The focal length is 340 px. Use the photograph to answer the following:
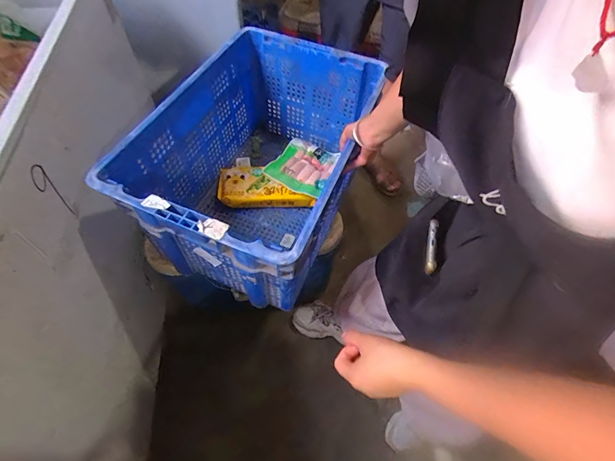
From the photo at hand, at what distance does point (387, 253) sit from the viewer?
692mm

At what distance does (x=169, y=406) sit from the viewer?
1.029 m

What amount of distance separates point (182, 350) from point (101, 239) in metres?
0.479

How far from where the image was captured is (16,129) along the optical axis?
21.34 inches

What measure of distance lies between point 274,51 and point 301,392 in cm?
98.8

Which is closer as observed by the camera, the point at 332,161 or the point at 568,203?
the point at 568,203

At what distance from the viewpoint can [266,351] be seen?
3.641 ft

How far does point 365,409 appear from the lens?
3.344 feet

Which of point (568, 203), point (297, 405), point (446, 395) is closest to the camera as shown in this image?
point (568, 203)

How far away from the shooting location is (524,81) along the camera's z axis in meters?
0.207

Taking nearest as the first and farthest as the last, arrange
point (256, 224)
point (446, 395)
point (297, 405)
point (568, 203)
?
1. point (568, 203)
2. point (446, 395)
3. point (256, 224)
4. point (297, 405)

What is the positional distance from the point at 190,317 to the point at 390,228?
0.869 m

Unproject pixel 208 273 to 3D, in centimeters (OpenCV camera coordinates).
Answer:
(-22.7, 9.7, 78.8)

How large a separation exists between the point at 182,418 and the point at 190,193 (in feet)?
2.223

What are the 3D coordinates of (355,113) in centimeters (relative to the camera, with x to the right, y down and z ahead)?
(12.7, -30.9, 91.0)

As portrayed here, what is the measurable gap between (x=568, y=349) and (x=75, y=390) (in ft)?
2.403

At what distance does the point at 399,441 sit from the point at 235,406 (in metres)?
0.498

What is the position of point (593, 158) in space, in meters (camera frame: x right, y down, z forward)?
(0.150, -0.037, 0.180)

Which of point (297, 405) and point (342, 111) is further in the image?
point (297, 405)

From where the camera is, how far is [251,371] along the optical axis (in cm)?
110.0

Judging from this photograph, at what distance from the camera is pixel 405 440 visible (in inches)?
37.25

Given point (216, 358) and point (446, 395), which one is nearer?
point (446, 395)

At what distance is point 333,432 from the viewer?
3.344ft
